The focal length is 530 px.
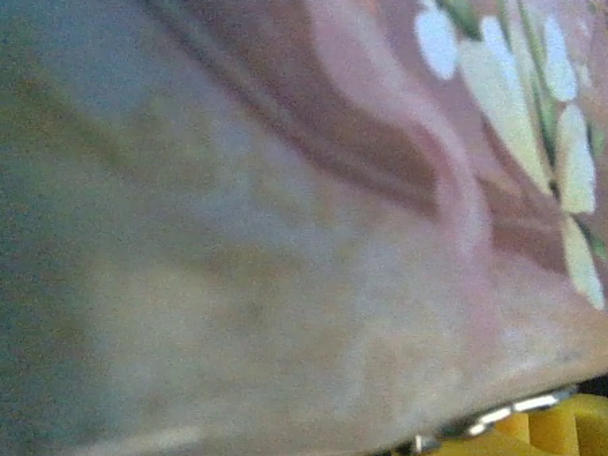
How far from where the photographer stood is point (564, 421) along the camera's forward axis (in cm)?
11.8

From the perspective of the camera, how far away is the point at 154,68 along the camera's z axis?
0.04 m

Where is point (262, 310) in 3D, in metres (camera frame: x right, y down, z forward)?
(-0.003, 0.007, 0.044)

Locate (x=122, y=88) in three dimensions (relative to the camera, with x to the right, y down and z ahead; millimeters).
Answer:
(-14, -10, 39)

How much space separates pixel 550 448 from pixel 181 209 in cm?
11.2

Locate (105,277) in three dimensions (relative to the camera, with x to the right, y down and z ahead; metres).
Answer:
(-0.014, 0.004, 0.038)

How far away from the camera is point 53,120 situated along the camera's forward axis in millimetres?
37

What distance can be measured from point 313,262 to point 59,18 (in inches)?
1.08

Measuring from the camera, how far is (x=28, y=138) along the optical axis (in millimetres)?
36

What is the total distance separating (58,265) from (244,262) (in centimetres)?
1.4

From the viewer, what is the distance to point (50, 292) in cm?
3.6

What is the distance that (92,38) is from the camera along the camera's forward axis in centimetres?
3.9

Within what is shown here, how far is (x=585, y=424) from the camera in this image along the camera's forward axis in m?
0.12

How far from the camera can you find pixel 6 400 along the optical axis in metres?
0.03

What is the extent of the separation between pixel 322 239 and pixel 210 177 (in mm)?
12

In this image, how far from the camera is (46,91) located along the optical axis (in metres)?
0.04

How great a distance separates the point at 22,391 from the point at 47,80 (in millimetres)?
21
